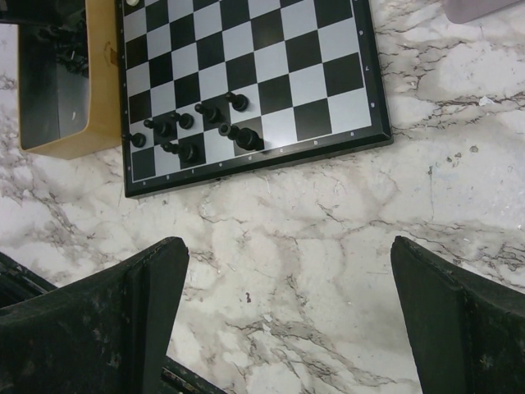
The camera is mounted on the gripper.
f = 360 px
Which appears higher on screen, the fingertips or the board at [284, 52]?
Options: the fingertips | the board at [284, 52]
the board at [284, 52]
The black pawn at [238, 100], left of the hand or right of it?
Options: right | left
left
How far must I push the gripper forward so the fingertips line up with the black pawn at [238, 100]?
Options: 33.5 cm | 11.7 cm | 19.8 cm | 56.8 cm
19.8 cm
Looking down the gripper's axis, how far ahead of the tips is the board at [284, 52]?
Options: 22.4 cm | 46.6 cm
22.4 cm
